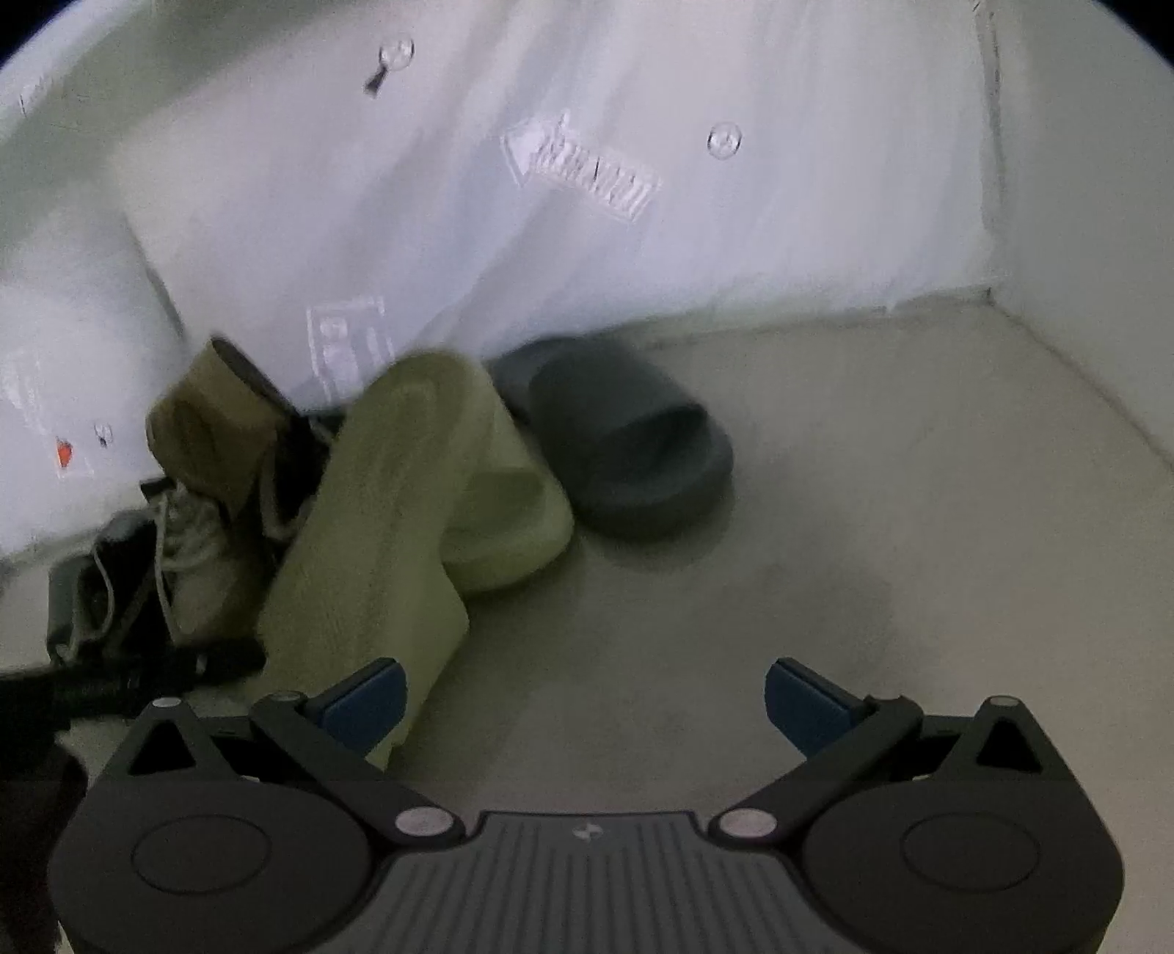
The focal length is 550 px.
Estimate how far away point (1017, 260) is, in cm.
39.1
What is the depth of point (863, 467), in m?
0.334
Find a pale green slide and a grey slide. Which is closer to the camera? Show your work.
Pale green slide: at (434, 508), depth ≈ 25.7 cm
Grey slide: at (637, 455), depth ≈ 32.5 cm
Comparison: 25.7 < 32.5
Answer: pale green slide
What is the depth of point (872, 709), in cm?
8.8
